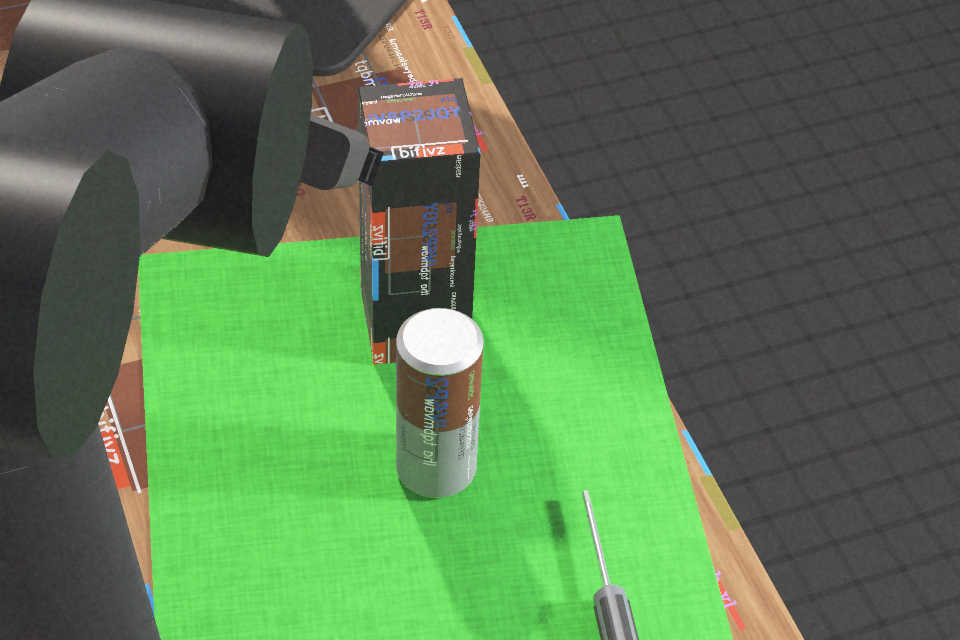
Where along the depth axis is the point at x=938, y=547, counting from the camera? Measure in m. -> about 2.33 metres
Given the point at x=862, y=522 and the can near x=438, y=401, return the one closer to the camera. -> the can near x=438, y=401
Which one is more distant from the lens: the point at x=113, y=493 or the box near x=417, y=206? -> the box near x=417, y=206
